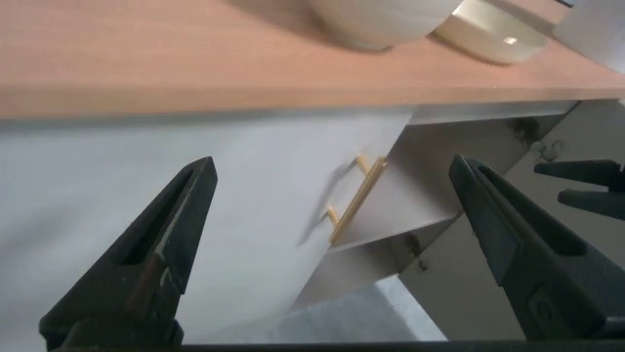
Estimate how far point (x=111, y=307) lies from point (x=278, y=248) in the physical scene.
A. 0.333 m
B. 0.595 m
A
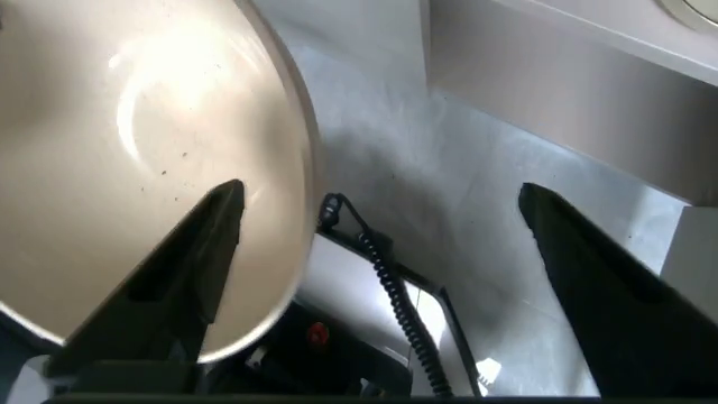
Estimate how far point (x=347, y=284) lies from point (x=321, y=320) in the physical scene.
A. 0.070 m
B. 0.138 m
A
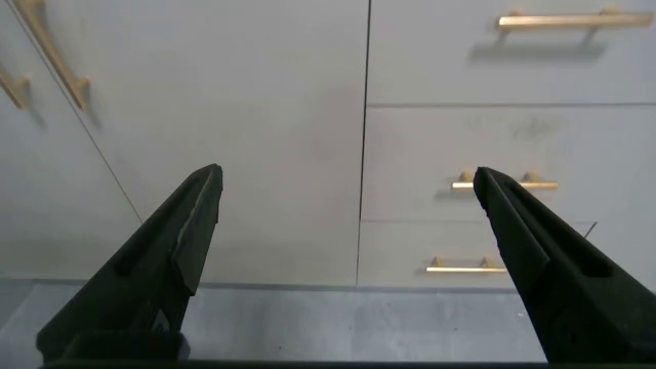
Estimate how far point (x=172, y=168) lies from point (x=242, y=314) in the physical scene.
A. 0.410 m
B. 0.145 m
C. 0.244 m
A
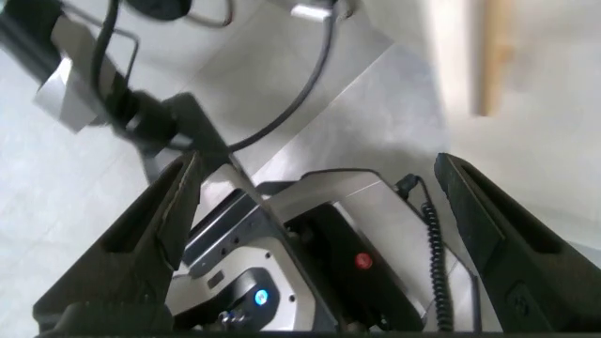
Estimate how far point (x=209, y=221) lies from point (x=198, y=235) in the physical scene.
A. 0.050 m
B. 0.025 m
B
